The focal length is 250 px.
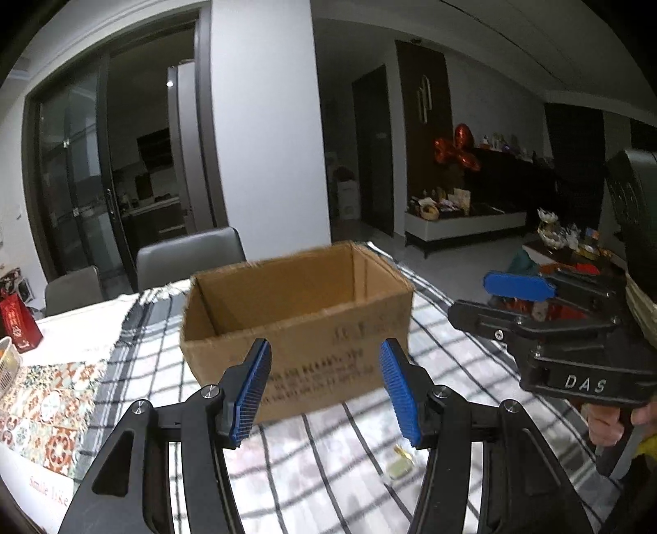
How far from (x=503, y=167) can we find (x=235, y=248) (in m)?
3.298

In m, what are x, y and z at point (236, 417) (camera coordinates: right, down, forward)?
(-0.029, 0.045, 0.070)

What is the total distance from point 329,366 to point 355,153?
359.9cm

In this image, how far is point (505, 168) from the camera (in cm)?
238.3

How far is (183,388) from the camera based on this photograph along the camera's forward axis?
12.38 inches

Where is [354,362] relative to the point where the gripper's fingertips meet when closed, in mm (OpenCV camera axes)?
(31, 52, 124)

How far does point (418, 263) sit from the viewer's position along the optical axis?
223.2 centimetres

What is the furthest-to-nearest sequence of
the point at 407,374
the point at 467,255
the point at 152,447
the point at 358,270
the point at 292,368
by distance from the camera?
the point at 467,255 → the point at 358,270 → the point at 292,368 → the point at 407,374 → the point at 152,447

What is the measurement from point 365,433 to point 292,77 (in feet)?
5.036

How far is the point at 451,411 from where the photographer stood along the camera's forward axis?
0.217 ft

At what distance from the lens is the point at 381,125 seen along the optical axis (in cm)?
248.7

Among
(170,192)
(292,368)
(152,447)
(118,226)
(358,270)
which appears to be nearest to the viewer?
(152,447)

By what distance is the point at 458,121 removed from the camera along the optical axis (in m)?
2.149

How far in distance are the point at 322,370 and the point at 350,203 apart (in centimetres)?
347.5

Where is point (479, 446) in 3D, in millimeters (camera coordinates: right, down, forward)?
(176, 190, 200)

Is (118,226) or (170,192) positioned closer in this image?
(118,226)

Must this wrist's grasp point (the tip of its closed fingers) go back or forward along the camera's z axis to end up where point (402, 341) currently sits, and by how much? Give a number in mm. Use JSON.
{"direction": "forward", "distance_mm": 137}

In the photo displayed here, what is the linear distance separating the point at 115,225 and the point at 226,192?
2.593 ft

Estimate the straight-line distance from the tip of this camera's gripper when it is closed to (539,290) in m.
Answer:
0.154

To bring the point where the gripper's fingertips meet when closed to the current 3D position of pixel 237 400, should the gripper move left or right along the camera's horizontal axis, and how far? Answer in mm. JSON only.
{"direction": "left", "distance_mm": 30}

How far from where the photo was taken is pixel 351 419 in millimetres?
268

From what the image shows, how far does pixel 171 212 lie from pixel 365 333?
3382 millimetres

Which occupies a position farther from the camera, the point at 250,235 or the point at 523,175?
the point at 523,175

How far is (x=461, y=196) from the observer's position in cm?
227.0

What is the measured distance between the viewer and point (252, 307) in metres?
0.347

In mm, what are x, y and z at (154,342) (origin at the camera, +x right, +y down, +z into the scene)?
(-343, 126, 410)

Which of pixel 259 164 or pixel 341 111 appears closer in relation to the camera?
pixel 259 164
